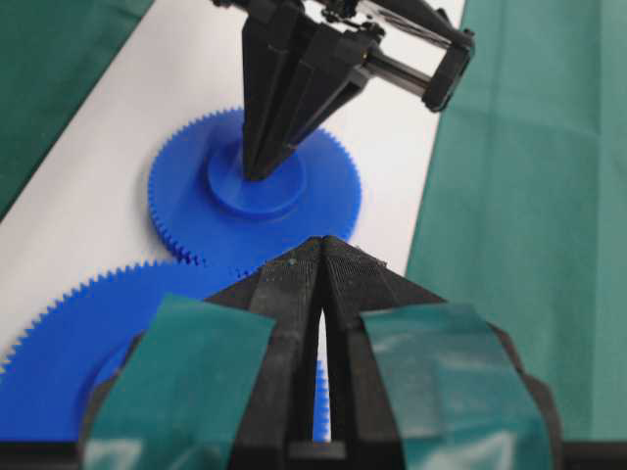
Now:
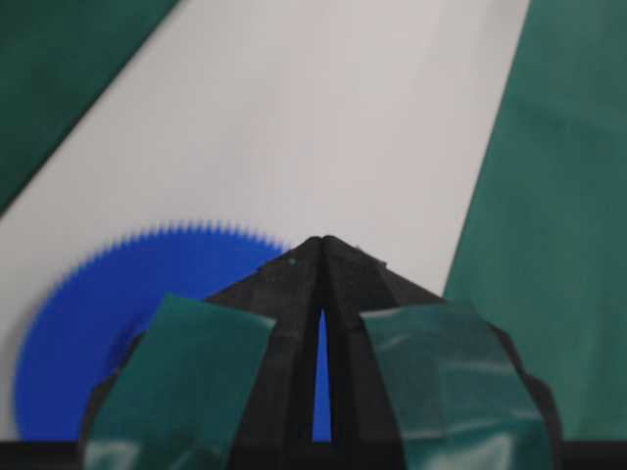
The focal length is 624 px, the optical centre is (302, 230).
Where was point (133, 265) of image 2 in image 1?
[97, 298]
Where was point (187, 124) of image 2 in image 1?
[140, 156]
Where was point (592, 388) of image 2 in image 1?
[555, 367]
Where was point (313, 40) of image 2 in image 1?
hidden
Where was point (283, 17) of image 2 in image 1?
[227, 43]
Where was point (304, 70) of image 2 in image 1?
hidden
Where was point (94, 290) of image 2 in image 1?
[60, 326]
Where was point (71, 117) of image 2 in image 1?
[26, 161]
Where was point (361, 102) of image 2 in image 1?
hidden
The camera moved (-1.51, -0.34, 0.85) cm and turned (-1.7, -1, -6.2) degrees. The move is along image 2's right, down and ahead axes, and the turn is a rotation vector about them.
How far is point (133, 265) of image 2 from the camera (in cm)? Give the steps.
Same point in image 1: (97, 298)
Lens distortion: small
Corrected for the turn = (97, 298) rotated by (1.7, 1, 6.2) degrees = (104, 257)
Disparity in x = 104 - 133 = -29 px
Pixels from centre = 104 - 302 = -198 px
Depth = (focal length × move right - pixels from centre × move ahead) / disparity = (624 × (-1.51) - (-198) × 0.85) / (-29) = (-942.24 - (-168.3)) / (-29) = -773.94 / (-29) = 26.7 cm
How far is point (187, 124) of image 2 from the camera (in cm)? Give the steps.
Same point in image 1: (140, 156)
Lens distortion: small
Corrected for the turn = (140, 156) rotated by (1.7, 1, 6.2) degrees = (161, 121)
Disparity in x = 161 - 187 = -26 px
Pixels from centre = 161 - 302 = -141 px
Depth = (focal length × move right - pixels from centre × move ahead) / disparity = (624 × (-1.51) - (-141) × 0.85) / (-26) = (-942.24 - (-119.85)) / (-26) = -822.39 / (-26) = 31.6 cm
